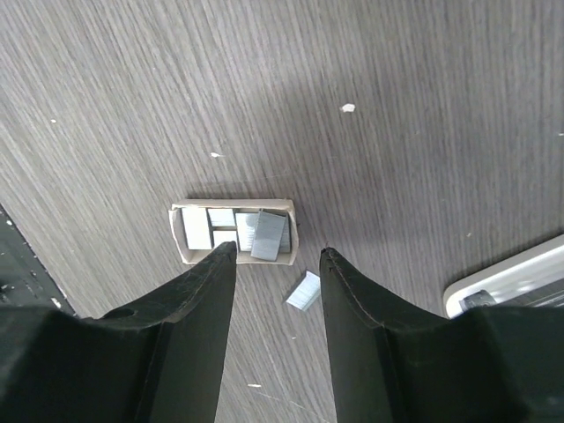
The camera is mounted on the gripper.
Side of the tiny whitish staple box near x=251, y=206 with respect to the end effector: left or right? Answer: left
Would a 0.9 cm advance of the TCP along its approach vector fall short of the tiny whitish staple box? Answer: yes
